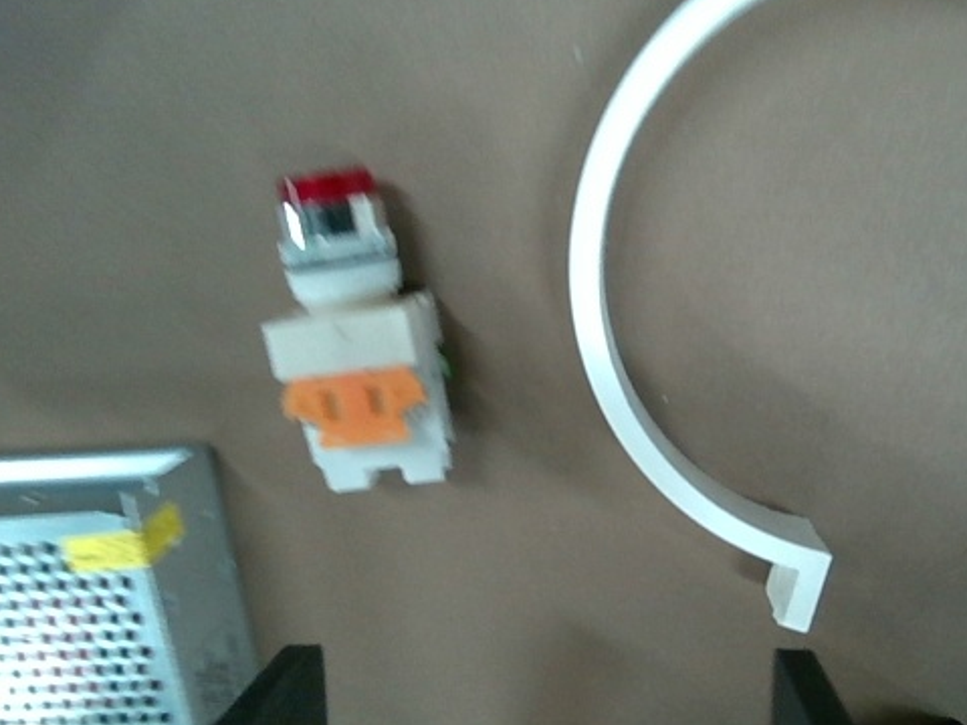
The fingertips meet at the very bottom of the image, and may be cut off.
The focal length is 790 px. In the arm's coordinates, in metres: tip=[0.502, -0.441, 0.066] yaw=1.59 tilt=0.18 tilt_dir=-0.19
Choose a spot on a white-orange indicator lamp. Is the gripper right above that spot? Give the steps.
White-orange indicator lamp: pixel (362, 360)
Where the gripper would land: (572, 542)
Offset right in the picture ≈ -0.048 m
Offset up in the picture ≈ 0.063 m
Picture right, in the arm's axes = (cos(yaw), sin(yaw)) = (cos(1.59), sin(1.59)) = (-0.019, 1.000)
Picture up, in the arm's axes = (-sin(yaw), cos(yaw)) = (-1.000, -0.019)
Move = offset right * picture right + offset up * picture up = -0.048 * (-0.019, 1.000) + 0.063 * (-1.000, -0.019) = (-0.062, -0.049) m
New position = tip + move = (0.502, -0.441) + (-0.062, -0.049) = (0.440, -0.490) m
Distance to move = sqrt((-0.062)^2 + (-0.049)^2) = 0.079 m
Lined up (within 0.02 m)? 0.079 >= 0.02, so no
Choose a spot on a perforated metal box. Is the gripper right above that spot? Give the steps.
Perforated metal box: pixel (67, 594)
Where the gripper would land: (572, 542)
Offset right in the picture ≈ -0.130 m
Offset up in the picture ≈ 0.002 m
Picture right, in the arm's axes = (cos(yaw), sin(yaw)) = (cos(1.59), sin(1.59)) = (-0.019, 1.000)
Picture up, in the arm's axes = (-sin(yaw), cos(yaw)) = (-1.000, -0.019)
Move = offset right * picture right + offset up * picture up = -0.130 * (-0.019, 1.000) + 0.002 * (-1.000, -0.019) = (0.000, -0.130) m
New position = tip + move = (0.502, -0.441) + (0.000, -0.130) = (0.502, -0.571) m
Distance to move = sqrt(0.000^2 + (-0.130)^2) = 0.130 m
Lined up (within 0.02 m)? 0.130 >= 0.02, so no
